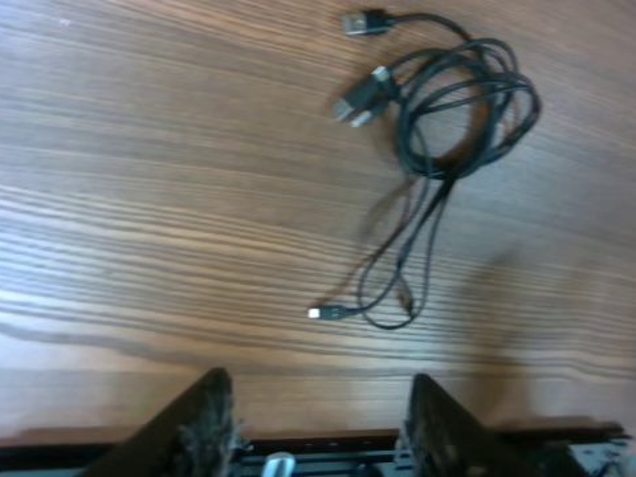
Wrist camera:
depth check: the spot at x=146, y=203 vs the spot at x=33, y=82, which is farther
Format: JSON
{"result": "spot at x=146, y=203"}
is the spot at x=186, y=115 further away than 200 mm from cam
Format: JSON
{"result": true}
Need depth of the spot at x=525, y=151 from the camera. Answer in mm. Format: JSON
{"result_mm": 360}
